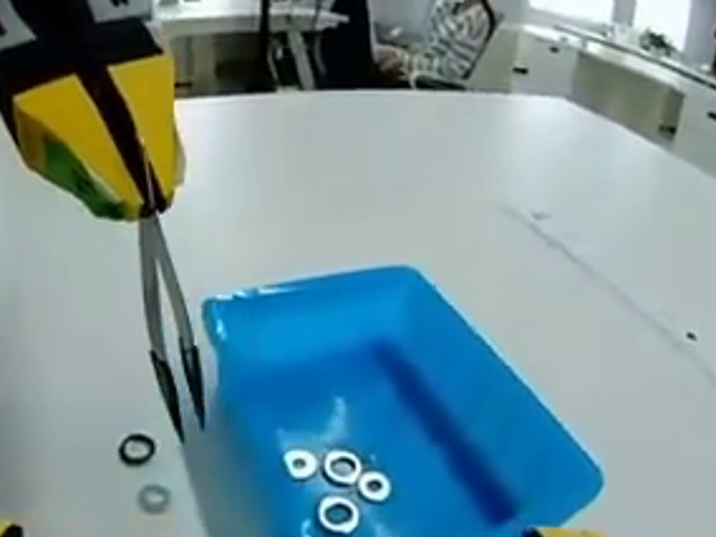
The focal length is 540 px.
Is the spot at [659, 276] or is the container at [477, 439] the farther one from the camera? Probably the spot at [659, 276].
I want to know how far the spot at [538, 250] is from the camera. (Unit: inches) 18.1 inches from the camera.
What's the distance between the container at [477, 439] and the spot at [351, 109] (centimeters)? Close to 63.5 centimeters.
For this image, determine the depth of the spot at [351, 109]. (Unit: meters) Somewhere near 0.790 meters.
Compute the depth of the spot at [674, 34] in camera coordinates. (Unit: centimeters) About 487.0 centimeters from the camera.
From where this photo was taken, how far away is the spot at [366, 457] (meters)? That's 0.245 meters.
